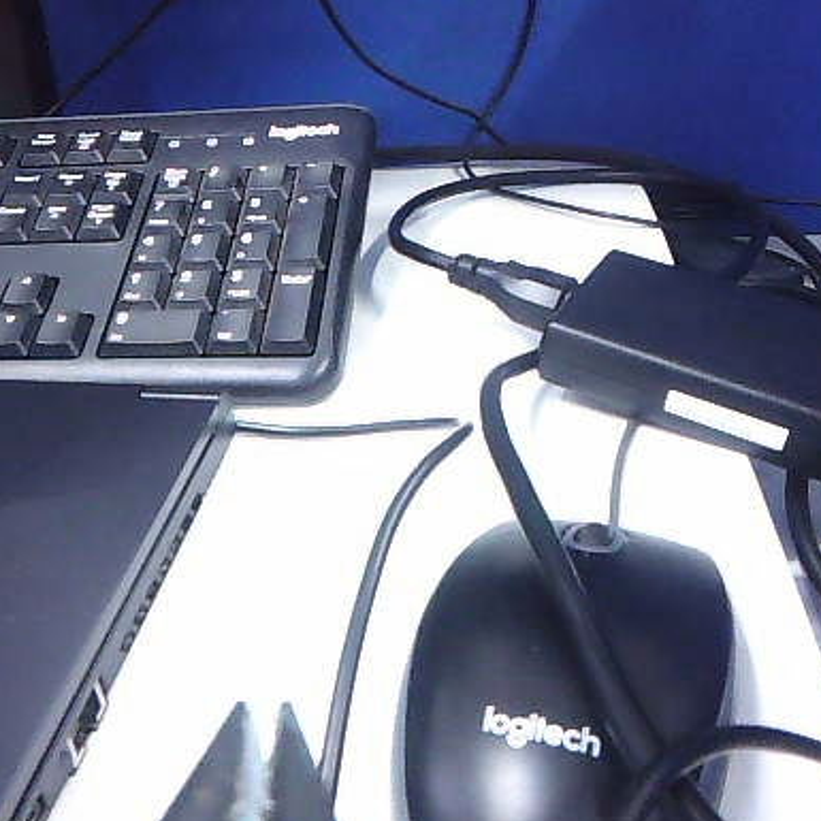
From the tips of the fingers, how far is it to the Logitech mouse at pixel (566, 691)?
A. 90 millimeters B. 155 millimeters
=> A. 90 millimeters
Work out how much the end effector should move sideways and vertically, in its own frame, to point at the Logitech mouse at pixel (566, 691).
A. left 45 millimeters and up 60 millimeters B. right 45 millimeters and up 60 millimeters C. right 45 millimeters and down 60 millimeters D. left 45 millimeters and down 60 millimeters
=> C. right 45 millimeters and down 60 millimeters
